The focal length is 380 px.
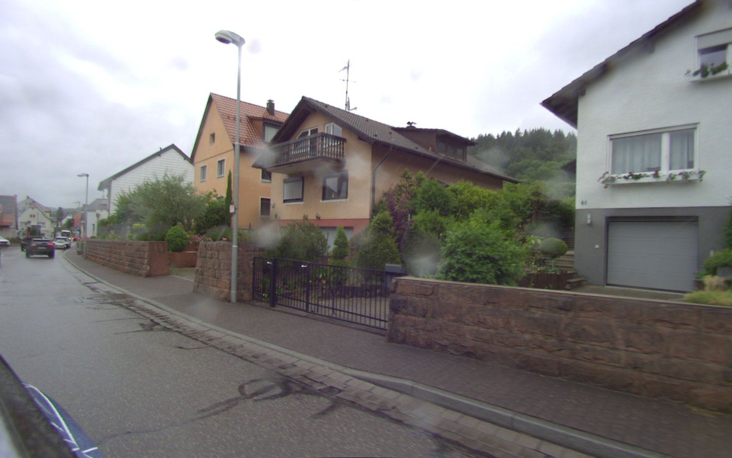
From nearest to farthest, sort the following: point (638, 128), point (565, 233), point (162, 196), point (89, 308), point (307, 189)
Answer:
point (89, 308) < point (638, 128) < point (565, 233) < point (162, 196) < point (307, 189)

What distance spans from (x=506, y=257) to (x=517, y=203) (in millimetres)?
13879

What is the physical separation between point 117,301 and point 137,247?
756 centimetres

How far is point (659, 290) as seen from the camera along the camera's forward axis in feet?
35.8

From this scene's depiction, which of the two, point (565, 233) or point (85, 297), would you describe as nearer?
point (85, 297)

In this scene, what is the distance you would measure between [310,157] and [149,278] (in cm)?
841

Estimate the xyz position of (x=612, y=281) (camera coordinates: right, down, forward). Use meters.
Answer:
(7.87, 1.64, 11.86)

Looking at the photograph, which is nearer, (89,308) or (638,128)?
(89,308)

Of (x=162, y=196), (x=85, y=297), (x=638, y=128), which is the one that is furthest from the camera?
(x=162, y=196)

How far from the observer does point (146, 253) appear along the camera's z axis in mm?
14971

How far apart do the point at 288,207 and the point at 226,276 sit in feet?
41.5

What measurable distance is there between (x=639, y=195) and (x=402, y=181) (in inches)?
324

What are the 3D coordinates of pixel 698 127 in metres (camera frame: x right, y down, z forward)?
(9.22, -2.65, 10.37)

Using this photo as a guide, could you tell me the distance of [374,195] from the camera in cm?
1731

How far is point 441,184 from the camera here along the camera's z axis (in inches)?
582

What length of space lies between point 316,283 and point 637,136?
10.7 meters

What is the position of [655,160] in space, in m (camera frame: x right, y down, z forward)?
(8.66, -1.93, 11.17)

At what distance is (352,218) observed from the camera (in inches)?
705

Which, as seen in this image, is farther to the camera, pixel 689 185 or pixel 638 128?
pixel 638 128

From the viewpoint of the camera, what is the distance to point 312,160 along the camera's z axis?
17928 millimetres

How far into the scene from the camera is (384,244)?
10072 millimetres

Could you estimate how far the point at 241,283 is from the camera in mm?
9522

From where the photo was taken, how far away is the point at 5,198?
64650 millimetres
